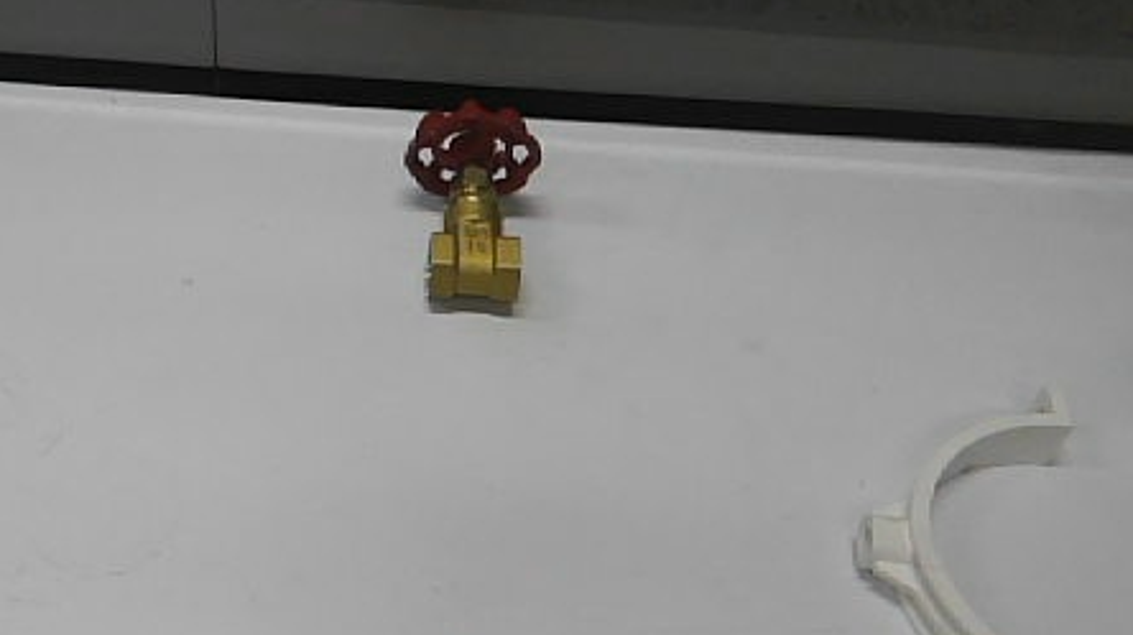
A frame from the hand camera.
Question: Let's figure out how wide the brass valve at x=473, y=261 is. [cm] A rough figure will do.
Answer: roughly 3cm

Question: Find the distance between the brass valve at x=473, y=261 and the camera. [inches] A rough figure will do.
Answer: Its depth is about 18in.

